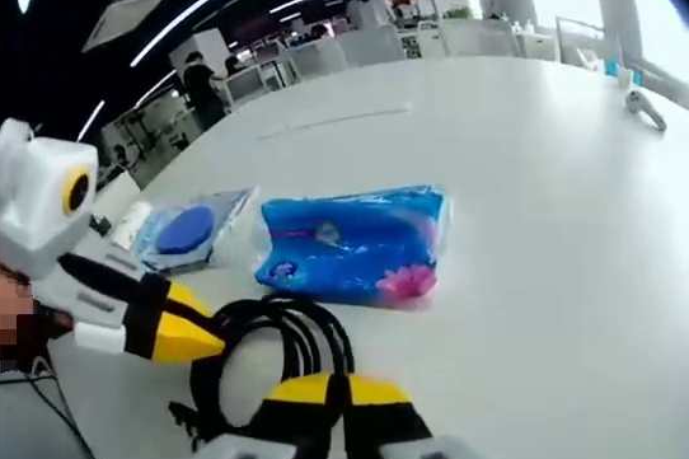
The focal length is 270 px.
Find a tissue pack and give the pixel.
(354,249)
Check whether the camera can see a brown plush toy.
nope
